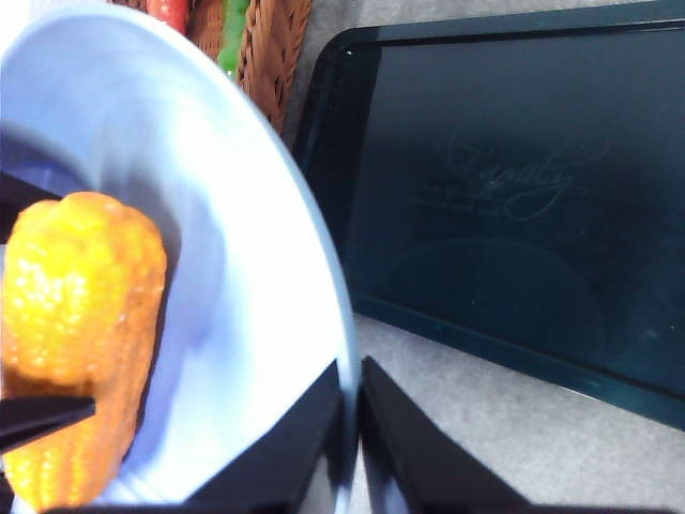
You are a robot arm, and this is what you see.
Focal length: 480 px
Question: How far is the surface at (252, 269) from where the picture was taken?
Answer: 5.6 in

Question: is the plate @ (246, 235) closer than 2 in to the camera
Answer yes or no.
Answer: no

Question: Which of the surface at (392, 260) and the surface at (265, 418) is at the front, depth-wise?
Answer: the surface at (265, 418)

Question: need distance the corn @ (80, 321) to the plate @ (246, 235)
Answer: 2.3 in

